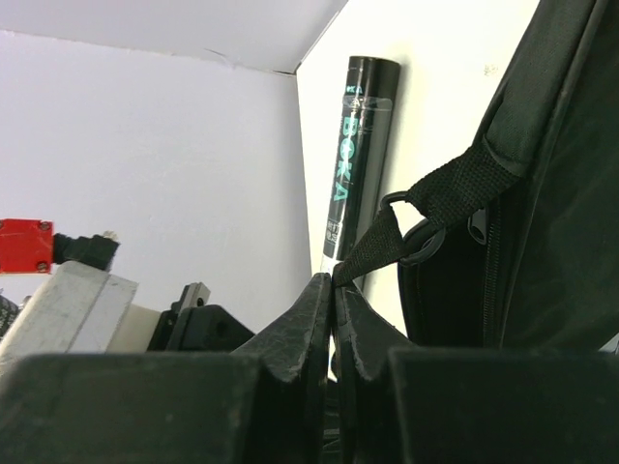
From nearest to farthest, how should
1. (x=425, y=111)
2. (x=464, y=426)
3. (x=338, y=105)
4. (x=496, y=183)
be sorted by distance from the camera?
(x=464, y=426) → (x=496, y=183) → (x=425, y=111) → (x=338, y=105)

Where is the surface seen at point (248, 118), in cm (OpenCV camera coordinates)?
(-11.9, -22.3, 83.4)

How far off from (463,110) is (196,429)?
46.1 cm

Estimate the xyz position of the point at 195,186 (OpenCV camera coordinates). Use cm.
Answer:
(-20.7, -8.5, 79.0)

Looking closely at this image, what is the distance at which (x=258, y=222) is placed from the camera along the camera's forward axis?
0.823 m

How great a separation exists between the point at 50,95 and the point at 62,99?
0.056ft

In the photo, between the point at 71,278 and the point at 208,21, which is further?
the point at 208,21

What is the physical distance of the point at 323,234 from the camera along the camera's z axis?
75.8 centimetres

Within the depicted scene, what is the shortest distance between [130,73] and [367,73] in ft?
1.538

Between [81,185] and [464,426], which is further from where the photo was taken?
[81,185]

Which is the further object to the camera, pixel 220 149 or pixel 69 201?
pixel 220 149

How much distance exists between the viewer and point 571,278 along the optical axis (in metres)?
0.157

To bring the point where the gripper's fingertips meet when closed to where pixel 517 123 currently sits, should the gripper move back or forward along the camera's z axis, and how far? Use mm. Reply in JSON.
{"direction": "back", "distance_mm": 30}

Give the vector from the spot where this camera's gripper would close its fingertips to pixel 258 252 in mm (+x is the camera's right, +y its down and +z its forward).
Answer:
(-104, 22, 669)

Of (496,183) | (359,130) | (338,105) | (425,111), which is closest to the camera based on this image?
(496,183)

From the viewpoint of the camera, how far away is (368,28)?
0.617 m

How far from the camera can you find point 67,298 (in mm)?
128

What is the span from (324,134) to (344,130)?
21.0cm

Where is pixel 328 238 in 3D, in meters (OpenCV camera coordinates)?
(0.028, 0.009, 0.596)

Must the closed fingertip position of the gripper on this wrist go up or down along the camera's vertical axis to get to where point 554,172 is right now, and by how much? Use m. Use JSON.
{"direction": "up", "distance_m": 0.037}

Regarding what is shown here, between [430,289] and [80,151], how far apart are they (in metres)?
0.738

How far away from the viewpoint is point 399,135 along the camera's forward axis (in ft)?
1.765

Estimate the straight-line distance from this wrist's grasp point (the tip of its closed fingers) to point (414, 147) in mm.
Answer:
403

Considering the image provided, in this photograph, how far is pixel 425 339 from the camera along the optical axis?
153 millimetres

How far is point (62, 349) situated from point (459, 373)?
12.1 cm

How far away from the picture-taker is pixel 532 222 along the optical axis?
135 millimetres

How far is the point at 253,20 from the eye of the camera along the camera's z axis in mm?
718
